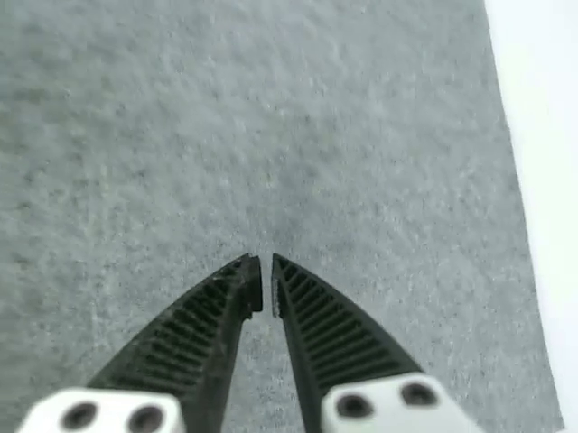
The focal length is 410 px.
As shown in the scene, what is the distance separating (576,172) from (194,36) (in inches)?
14.72

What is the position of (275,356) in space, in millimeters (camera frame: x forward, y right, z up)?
(272, -6, -96)

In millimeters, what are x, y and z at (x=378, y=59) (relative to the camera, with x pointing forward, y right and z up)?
(358, 82, 132)

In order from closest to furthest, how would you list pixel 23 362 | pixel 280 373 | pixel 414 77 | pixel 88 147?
pixel 23 362 < pixel 88 147 < pixel 280 373 < pixel 414 77

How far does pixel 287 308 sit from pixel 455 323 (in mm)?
302

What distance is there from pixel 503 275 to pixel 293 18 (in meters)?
0.312

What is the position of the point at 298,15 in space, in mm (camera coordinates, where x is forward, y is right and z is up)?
(321, 11, 153)

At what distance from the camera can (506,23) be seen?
448mm

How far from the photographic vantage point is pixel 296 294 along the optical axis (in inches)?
4.52

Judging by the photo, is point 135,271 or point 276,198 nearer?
point 135,271

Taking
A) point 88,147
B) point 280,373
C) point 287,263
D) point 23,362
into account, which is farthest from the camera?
point 280,373

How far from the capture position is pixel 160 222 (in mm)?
246

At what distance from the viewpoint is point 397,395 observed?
0.244ft

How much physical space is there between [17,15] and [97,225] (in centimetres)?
12.3

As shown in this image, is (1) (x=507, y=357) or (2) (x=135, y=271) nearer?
(2) (x=135, y=271)

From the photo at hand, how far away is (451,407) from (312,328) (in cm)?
3.6

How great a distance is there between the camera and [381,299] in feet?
1.064

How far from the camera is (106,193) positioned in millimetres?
234

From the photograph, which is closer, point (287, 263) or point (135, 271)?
point (287, 263)

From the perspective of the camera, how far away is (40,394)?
0.204 m

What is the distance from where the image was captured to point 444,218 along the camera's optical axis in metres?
0.375

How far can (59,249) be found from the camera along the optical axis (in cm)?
21.8

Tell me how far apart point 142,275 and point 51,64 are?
12.8 centimetres
